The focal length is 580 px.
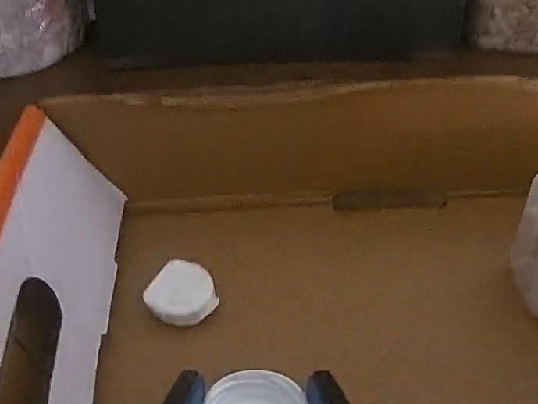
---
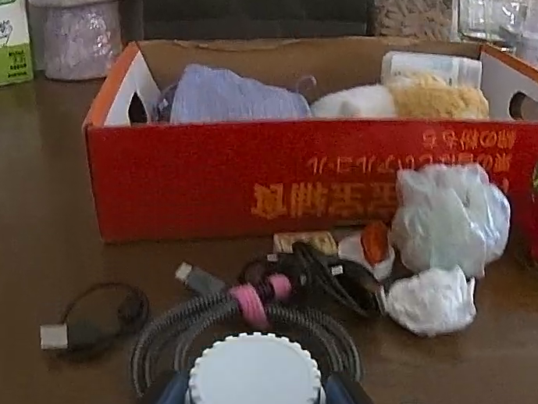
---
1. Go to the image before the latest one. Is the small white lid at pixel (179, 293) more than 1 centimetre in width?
yep
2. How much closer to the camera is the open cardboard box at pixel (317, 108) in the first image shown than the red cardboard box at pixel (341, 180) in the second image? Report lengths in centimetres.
6.8 centimetres
